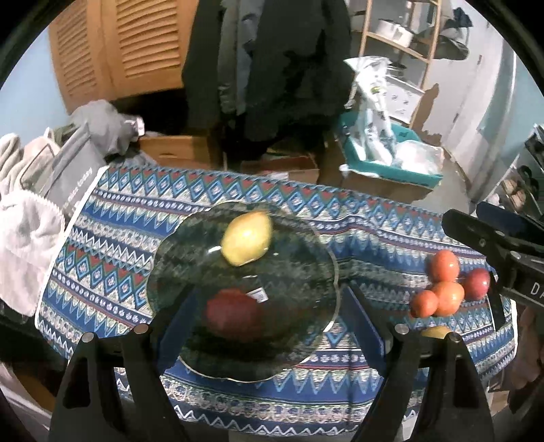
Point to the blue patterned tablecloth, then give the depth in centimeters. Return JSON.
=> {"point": [374, 218], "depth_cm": 34}
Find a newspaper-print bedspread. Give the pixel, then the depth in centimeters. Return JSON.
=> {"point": null, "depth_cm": null}
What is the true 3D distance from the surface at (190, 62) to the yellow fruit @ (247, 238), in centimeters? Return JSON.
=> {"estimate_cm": 51}
